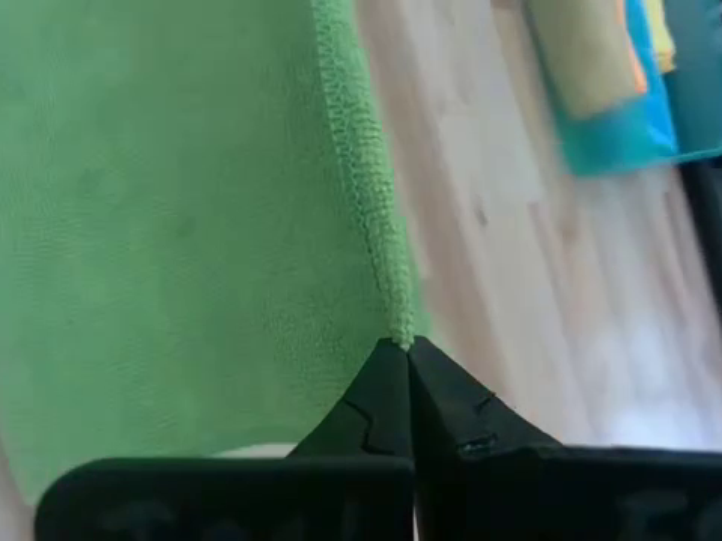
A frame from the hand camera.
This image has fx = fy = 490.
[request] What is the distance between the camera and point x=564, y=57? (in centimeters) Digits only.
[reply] 37.4
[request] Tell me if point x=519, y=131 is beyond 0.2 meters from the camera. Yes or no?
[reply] yes
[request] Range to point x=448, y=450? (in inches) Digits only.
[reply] 2.6
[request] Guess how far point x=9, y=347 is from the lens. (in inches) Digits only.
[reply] 6.8
